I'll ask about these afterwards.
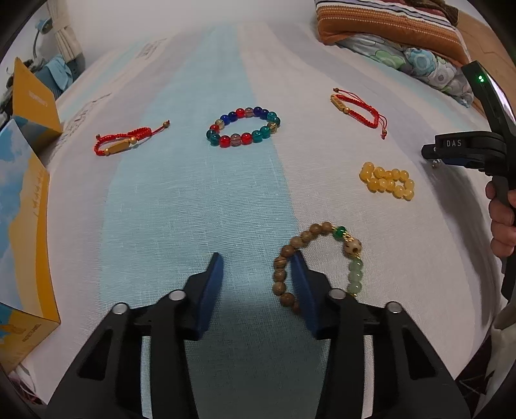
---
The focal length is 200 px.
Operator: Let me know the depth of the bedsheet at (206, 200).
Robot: 13.8cm
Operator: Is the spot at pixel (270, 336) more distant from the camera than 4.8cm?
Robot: Yes
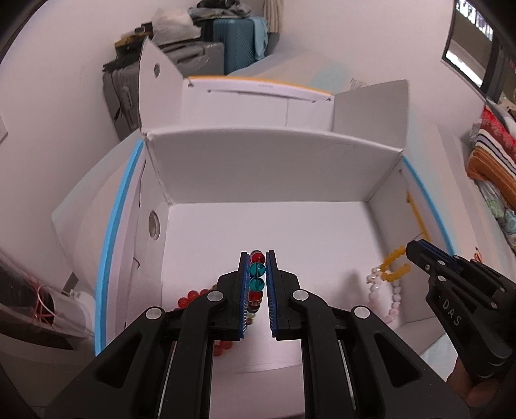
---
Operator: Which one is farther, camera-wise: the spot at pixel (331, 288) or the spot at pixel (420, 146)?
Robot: The spot at pixel (420, 146)
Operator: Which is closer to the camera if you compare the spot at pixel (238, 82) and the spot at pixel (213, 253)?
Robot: The spot at pixel (213, 253)
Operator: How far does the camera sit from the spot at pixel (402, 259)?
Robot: 22.7cm
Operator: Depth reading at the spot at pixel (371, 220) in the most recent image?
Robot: 29.6cm
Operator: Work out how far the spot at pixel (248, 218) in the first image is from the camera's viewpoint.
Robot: 13.0cm
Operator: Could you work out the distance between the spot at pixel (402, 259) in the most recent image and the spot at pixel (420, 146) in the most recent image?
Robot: 62.1cm
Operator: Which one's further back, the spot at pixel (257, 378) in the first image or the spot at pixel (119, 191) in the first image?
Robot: The spot at pixel (119, 191) in the first image
